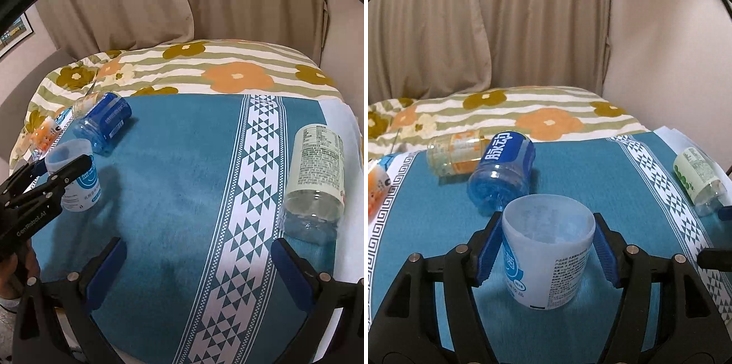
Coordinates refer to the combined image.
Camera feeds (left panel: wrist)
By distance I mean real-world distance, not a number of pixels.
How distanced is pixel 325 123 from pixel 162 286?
0.322 m

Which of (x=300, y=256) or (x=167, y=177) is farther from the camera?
(x=167, y=177)

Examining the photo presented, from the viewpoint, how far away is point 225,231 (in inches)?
6.44

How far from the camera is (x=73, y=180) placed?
0.486ft

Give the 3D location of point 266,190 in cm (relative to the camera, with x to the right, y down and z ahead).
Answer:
(9.2, 0.8, 17.2)

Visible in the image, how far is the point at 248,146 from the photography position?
0.665 ft

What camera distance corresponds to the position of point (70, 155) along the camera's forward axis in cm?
18.1

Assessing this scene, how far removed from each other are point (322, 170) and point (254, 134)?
11.6 cm

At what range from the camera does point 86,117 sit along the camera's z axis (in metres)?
0.219

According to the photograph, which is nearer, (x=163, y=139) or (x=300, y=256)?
(x=300, y=256)

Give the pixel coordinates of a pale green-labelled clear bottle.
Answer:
(316, 182)

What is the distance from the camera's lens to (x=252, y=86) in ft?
1.751

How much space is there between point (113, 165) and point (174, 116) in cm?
11.9

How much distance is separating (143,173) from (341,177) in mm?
221

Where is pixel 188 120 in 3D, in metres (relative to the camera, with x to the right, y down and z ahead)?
(0.008, -0.093, 0.248)

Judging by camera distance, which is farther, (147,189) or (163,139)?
(163,139)

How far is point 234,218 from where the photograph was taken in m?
0.167

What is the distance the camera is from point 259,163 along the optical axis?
18.9cm
